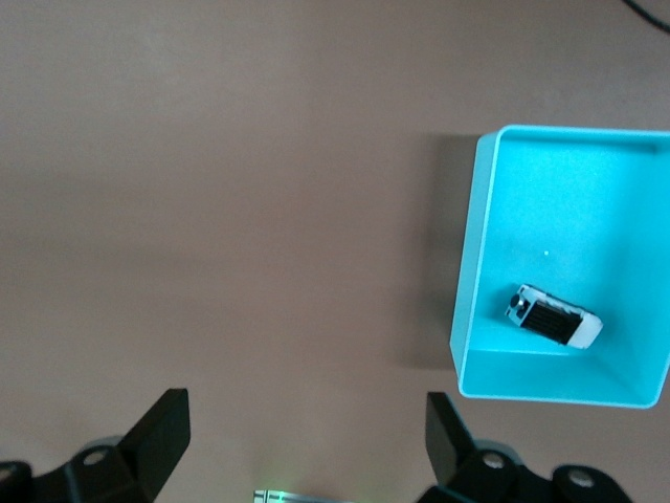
Input: Does this frame include the bin?
Output: Yes.
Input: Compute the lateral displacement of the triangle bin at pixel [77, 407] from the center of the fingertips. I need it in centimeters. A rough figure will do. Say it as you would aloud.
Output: Triangle bin not visible.
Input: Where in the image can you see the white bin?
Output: No white bin in this image.
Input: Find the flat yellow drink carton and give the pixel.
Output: Can't see any flat yellow drink carton.
